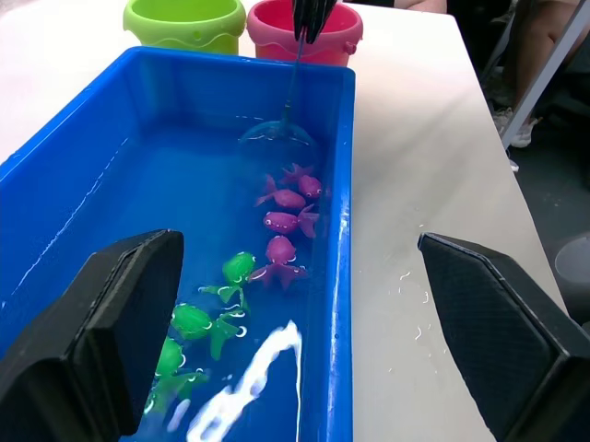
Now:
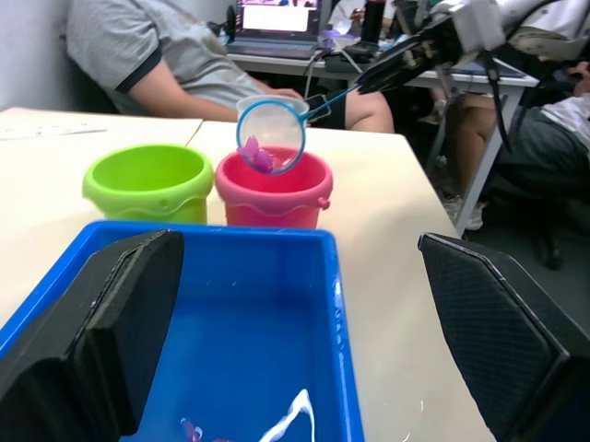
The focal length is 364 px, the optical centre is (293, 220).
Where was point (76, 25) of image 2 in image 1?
out of view
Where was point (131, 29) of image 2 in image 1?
out of view
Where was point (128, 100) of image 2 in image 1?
out of view
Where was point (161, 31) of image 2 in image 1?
out of view
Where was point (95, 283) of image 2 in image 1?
on the gripper
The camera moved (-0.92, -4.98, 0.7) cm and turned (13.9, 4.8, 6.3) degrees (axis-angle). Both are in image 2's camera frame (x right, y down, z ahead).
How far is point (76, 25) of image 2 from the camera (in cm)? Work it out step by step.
In image 1: out of view, so can't triangulate
Depth by eye: about 80.4 cm
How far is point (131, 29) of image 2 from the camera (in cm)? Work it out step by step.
In image 1: out of view, so can't triangulate
Depth by eye: about 81.6 cm
